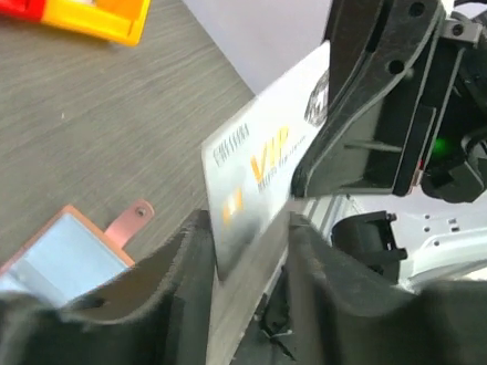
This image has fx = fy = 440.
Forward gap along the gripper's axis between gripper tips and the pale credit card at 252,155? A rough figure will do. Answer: Approximately 0.01 metres.
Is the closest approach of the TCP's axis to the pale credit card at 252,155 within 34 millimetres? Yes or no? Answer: Yes
